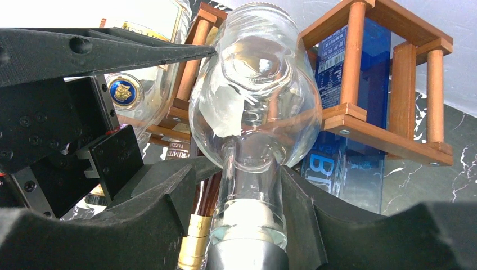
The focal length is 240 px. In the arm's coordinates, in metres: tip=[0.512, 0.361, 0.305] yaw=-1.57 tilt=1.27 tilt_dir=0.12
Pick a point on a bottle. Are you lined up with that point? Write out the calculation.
Bottle: at (158, 19)
Spot straight below the gripper: (235, 168)
Error right in the picture ≈ -0.094 m
Error up in the picture ≈ 0.177 m
Picture right, in the arm's axes = (cos(yaw), sin(yaw)) = (cos(-1.57), sin(-1.57)) = (0.001, -1.000)
Picture up, in the arm's axes = (-sin(yaw), cos(yaw)) = (1.000, 0.001)
Move = error right · picture right + error up · picture up = -0.094 · (0.001, -1.000) + 0.177 · (1.000, 0.001) = (0.177, 0.094) m
Target = tip + move = (0.512, 0.361) + (0.177, 0.094) = (0.689, 0.455) m
Length of the move = √(0.177² + 0.094²) = 0.200 m
Lined up (within 0.02 m)? 0.200 ≥ 0.02, so no
